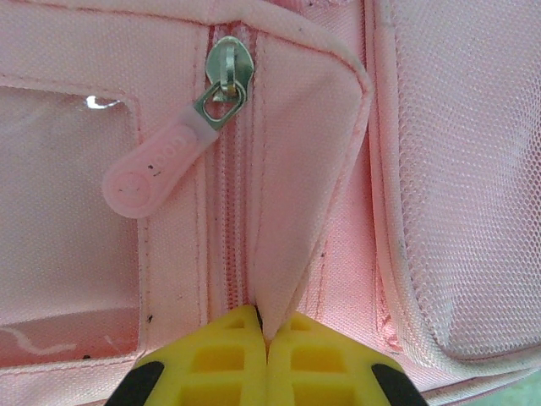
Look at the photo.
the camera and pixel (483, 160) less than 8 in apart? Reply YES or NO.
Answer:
YES
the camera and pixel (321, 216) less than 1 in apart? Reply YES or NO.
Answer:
NO
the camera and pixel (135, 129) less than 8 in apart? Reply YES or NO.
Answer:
YES
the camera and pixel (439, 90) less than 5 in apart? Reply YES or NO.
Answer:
YES
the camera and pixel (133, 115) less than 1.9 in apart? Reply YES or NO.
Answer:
NO
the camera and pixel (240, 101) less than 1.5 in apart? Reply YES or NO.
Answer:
NO
